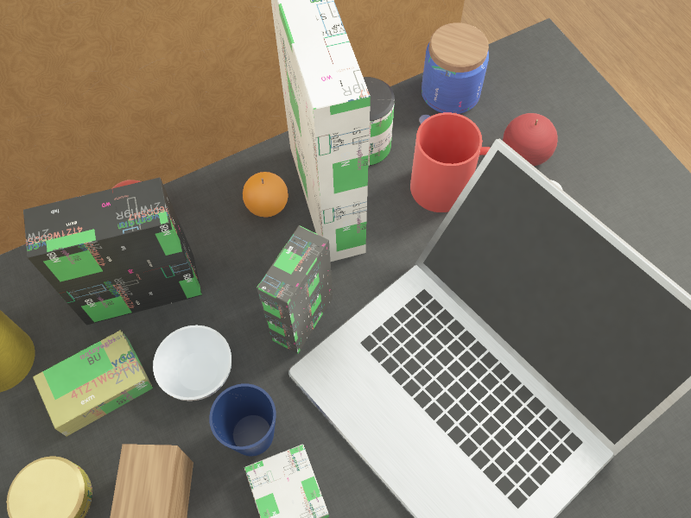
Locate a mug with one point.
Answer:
(447, 148)

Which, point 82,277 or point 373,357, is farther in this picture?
point 373,357

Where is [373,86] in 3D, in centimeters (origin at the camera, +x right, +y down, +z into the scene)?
(3.7, -22.9, 95.8)

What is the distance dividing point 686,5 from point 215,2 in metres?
1.52

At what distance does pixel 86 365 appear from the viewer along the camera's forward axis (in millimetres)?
859

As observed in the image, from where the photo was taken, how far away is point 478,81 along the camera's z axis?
3.350ft

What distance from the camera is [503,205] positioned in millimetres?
843

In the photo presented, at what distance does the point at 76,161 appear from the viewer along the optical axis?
1235 millimetres

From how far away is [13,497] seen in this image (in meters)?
0.79

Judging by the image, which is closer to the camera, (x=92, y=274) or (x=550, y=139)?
(x=92, y=274)

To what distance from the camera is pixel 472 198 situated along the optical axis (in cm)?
86.7

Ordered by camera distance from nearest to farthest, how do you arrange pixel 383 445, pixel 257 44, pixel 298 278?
pixel 298 278 < pixel 383 445 < pixel 257 44

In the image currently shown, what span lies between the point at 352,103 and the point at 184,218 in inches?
15.61

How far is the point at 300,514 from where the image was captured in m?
0.79

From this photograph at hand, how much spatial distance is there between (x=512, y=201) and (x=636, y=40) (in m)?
1.40

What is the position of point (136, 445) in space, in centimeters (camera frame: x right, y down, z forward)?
(-22.2, 19.8, 76.6)

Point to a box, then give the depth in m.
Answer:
[286, 486], 0.804 m

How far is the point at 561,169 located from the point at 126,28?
665mm

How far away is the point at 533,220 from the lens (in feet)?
2.70
